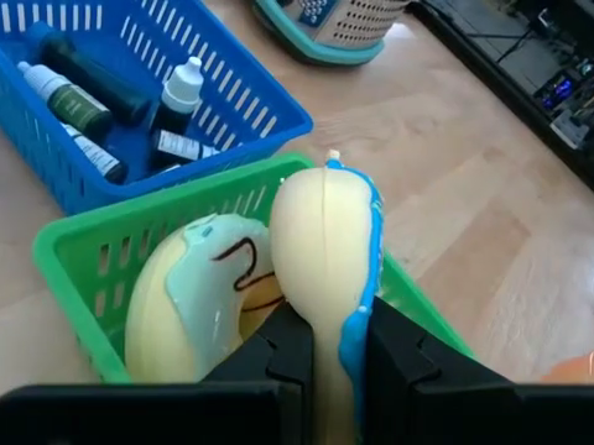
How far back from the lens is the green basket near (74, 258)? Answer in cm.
11 centimeters

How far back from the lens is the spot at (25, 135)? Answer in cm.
15 centimeters

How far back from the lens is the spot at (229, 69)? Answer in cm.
21 centimeters

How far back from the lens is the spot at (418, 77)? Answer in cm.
49 centimeters

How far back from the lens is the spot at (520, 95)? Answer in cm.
62 centimeters

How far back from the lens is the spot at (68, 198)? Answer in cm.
15 centimeters

